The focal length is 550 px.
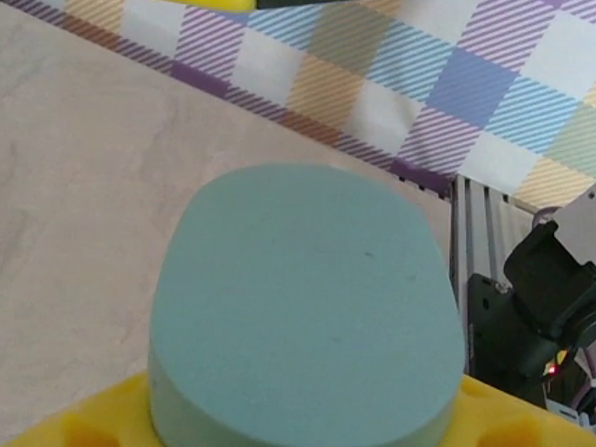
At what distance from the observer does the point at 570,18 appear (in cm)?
63.9

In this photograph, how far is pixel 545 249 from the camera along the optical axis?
0.452 m

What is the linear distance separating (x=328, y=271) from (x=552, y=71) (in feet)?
2.319

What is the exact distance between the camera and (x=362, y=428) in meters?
0.062

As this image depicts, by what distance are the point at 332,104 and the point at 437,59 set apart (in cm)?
15.5

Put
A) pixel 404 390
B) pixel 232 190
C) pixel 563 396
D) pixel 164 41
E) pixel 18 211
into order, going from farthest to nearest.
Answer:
pixel 164 41 > pixel 563 396 > pixel 18 211 > pixel 232 190 > pixel 404 390

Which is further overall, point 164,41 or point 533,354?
point 164,41

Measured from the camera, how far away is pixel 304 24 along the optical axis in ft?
2.346

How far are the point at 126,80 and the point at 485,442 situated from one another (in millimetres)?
679

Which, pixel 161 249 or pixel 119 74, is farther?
pixel 119 74

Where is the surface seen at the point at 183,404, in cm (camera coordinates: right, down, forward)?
(-1.3, 2.0, 6.3)

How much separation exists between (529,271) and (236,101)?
496 mm

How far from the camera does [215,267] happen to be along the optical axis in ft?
0.247

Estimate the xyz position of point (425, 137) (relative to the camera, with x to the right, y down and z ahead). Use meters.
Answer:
(0.179, -0.121, 0.767)

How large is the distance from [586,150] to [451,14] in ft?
0.854

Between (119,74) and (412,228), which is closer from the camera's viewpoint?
(412,228)

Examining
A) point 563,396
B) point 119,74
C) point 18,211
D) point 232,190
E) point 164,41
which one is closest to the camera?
point 232,190

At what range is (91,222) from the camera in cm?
48.5

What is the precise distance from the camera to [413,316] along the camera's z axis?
0.243 ft

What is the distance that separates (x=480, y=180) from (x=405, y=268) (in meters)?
0.751

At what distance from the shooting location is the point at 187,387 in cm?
6.3

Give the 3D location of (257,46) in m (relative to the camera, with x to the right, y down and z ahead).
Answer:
(-0.056, -0.245, 0.748)

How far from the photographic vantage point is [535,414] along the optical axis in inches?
3.00
